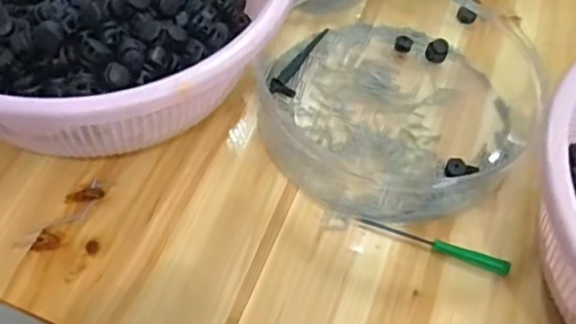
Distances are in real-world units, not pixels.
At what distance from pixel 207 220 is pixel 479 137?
0.690 ft

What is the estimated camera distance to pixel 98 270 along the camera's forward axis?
379 millimetres

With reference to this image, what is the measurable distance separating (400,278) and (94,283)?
192mm

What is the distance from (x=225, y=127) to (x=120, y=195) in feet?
0.299

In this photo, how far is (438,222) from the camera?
0.413 meters

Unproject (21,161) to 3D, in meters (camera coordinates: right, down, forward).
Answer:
(-0.186, 0.000, 0.424)

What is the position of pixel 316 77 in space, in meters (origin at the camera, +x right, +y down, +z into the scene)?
(0.022, -0.066, 0.481)

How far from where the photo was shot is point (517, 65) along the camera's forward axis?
1.663 feet

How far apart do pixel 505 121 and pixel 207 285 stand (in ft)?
0.850

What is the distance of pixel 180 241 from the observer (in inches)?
15.62

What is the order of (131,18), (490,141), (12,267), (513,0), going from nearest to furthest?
(12,267)
(131,18)
(490,141)
(513,0)

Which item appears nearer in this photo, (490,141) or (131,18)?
(131,18)

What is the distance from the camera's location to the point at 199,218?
408 millimetres

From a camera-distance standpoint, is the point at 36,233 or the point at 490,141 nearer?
the point at 36,233

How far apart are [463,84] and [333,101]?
10.8cm

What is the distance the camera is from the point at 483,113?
1.561 ft

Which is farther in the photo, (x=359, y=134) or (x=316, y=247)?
(x=359, y=134)

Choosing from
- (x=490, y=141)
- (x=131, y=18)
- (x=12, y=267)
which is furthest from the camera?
(x=490, y=141)

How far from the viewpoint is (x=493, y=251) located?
409mm

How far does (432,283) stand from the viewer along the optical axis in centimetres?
39.1

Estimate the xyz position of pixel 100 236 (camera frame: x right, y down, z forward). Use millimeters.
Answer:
(-121, 48, 393)

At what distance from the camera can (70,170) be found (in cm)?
41.6

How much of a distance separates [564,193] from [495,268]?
0.320ft
